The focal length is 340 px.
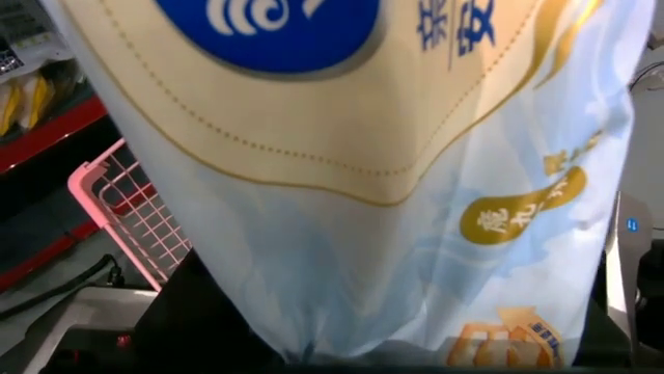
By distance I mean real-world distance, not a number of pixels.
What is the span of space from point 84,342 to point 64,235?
0.34 m

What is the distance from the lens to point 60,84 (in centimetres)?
62.3

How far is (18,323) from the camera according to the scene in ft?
3.18

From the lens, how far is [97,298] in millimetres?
830

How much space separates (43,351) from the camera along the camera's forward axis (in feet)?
2.60

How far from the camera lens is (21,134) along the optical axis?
0.64m

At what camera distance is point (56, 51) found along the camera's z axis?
59.3 cm

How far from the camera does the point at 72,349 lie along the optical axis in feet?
2.67

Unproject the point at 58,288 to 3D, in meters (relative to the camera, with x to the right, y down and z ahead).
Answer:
(-0.780, 0.286, 0.974)

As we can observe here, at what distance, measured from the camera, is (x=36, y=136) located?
65.0 centimetres

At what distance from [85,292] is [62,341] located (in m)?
0.12

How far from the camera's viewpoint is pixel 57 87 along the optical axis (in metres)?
0.62

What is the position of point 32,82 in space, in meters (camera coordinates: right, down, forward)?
(-0.523, -0.187, 0.594)

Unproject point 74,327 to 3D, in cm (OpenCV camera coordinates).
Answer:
(-61.6, 33.4, 81.6)
